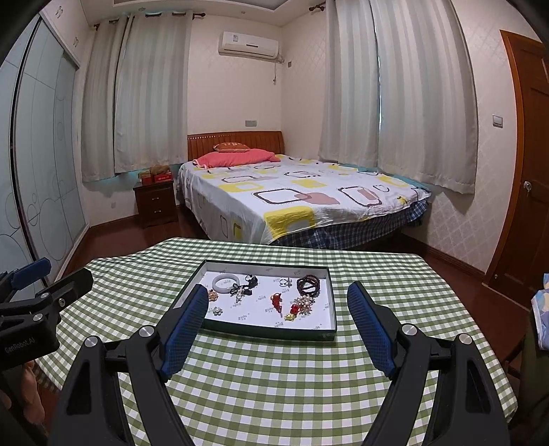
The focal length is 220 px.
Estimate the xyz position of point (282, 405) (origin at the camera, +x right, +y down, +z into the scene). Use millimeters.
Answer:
(10, 268, 233)

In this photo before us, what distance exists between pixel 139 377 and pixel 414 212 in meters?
1.669

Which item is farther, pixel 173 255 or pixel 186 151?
pixel 186 151

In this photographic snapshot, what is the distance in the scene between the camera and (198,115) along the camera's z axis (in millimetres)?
2393

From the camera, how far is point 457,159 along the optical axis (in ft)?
3.595

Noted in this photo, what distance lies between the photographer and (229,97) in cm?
252.1

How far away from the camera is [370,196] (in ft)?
3.944

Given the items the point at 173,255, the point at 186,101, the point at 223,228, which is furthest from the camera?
the point at 186,101

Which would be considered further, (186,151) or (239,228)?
(186,151)

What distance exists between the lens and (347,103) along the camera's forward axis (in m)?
1.814

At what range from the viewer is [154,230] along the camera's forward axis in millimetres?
2078

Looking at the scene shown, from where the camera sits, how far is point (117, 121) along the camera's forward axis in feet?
5.722

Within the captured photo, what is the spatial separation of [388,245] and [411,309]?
4.430 feet

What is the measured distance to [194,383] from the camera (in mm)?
262

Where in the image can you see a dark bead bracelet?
(308,285)

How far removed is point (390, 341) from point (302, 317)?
1.226ft

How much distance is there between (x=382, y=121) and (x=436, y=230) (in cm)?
106.1

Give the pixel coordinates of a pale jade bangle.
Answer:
(225, 282)

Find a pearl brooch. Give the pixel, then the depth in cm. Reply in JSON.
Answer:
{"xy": [305, 305], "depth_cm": 44.3}

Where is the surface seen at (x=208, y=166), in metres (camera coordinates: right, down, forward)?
(-0.682, -0.588, 2.127)
